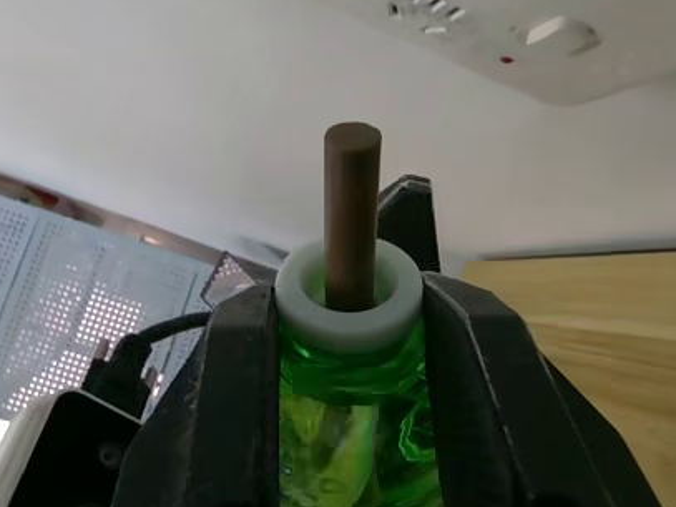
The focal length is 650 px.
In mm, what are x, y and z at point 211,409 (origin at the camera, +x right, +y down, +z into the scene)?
(-13, 16, 66)

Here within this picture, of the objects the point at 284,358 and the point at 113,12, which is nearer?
the point at 284,358

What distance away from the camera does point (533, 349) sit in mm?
76

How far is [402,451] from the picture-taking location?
10.2 cm

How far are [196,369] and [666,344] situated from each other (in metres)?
0.366

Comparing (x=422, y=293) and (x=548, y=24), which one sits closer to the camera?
(x=422, y=293)

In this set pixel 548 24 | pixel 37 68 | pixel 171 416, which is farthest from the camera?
pixel 37 68

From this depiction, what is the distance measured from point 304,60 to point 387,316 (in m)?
0.253

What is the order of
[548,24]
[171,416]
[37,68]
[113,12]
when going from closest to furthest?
[171,416]
[548,24]
[113,12]
[37,68]

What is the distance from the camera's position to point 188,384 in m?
0.072

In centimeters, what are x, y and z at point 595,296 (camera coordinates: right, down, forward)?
(17.4, 2.9, 45.2)

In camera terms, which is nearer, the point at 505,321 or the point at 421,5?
the point at 505,321

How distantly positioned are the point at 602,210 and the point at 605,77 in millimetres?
207

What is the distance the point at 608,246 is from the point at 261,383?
1.442ft

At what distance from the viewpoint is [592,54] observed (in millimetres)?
200

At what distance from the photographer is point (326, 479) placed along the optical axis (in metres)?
0.101

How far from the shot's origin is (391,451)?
0.334ft

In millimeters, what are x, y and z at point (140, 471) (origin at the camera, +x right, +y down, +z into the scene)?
(-20, 22, 64)

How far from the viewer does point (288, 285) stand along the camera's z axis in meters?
0.093

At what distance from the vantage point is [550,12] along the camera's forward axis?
0.604 ft

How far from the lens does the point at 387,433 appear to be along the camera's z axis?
0.331 feet

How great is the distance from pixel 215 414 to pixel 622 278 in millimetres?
417

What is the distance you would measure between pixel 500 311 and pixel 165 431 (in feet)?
0.139
